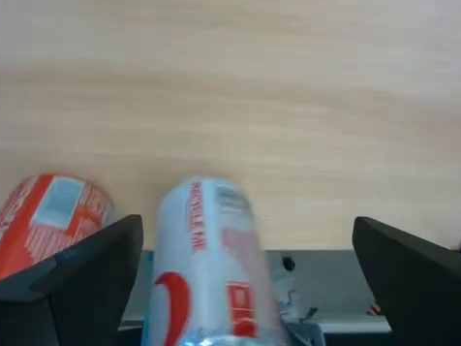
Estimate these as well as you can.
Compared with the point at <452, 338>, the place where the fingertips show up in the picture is higher.
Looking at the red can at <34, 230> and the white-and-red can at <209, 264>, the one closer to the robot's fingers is the white-and-red can.
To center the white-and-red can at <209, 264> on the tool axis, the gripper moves 0.6 inches to the left and 1.4 inches down.
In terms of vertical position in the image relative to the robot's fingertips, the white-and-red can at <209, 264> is further down.
